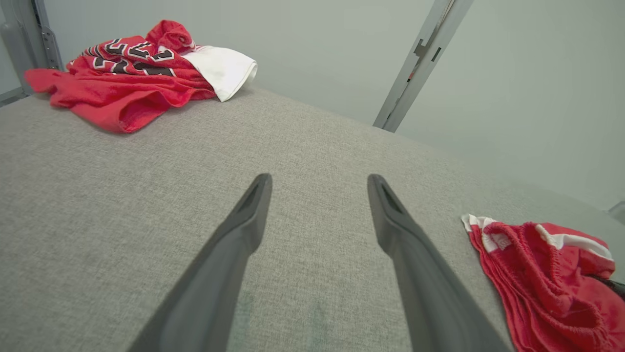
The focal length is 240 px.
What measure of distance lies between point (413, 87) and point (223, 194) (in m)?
0.631

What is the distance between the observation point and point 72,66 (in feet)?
0.896

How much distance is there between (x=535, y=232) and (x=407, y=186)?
0.124m

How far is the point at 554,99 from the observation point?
0.638m

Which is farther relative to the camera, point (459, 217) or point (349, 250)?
point (459, 217)

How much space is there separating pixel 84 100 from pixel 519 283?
0.447 metres

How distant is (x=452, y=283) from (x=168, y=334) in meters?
0.069

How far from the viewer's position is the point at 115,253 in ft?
0.485

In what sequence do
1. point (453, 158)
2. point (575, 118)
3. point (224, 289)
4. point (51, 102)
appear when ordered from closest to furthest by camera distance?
point (224, 289), point (51, 102), point (453, 158), point (575, 118)

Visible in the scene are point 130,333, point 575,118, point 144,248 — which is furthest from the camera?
point 575,118

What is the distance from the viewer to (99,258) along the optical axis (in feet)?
0.469

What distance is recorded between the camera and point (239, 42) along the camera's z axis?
0.619 metres

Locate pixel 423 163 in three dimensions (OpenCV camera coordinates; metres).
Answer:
(0.165, -0.008, 0.355)

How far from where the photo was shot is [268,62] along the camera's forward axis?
64.5 centimetres

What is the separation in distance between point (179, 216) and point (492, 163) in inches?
36.30

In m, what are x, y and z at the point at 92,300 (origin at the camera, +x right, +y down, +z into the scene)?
(-0.125, 0.075, 0.128)

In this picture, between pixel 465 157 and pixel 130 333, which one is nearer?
pixel 130 333

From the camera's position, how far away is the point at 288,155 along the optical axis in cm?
26.7

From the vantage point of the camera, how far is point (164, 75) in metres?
0.284

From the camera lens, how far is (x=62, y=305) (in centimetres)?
12.2

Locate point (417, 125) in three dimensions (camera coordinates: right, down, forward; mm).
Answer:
(319, -129, 725)

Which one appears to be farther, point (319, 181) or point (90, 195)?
point (319, 181)

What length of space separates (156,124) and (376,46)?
0.550m
